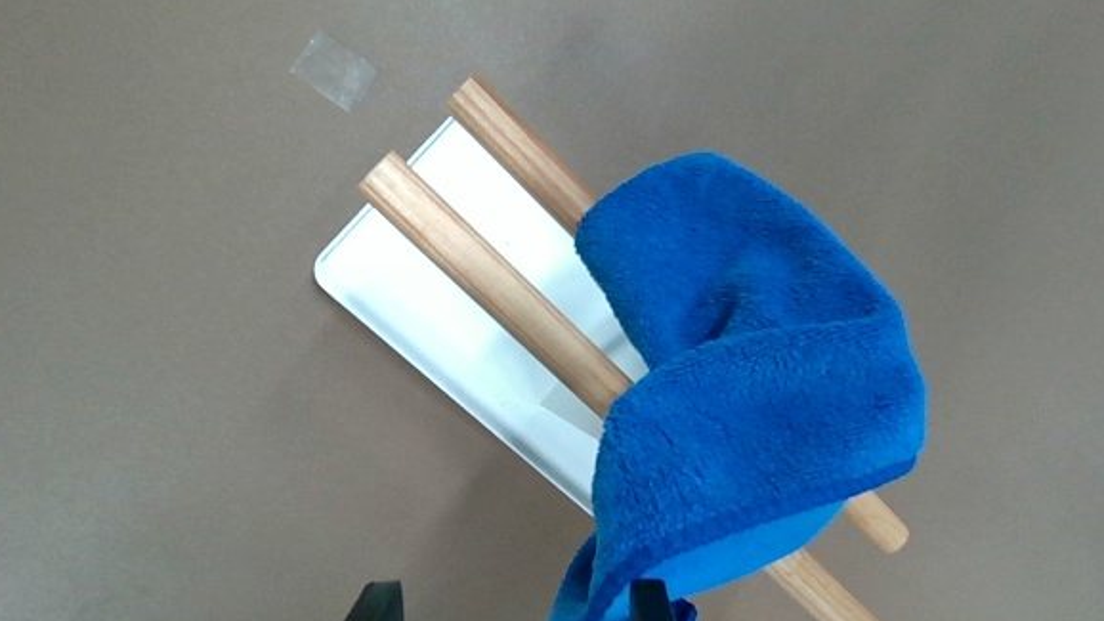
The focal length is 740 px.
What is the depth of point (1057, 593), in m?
0.450
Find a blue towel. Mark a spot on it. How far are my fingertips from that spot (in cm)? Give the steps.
Where the fingertips would meet: pixel (517, 618), depth ≈ 16.4 cm
Blue towel: pixel (776, 407), depth ≈ 18.1 cm
Ahead = object depth − fingertip depth = 18.1 − 16.4 = 1.7 cm
Right of the fingertips ≈ 6.2 cm
Down from the fingertips ≈ -4.5 cm
Total distance = √(ahead² + right² + down²) = √(1.7² + 6.2² + (-4.5)²) = 7.8 cm
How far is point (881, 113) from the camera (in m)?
0.397
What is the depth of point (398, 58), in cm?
32.6
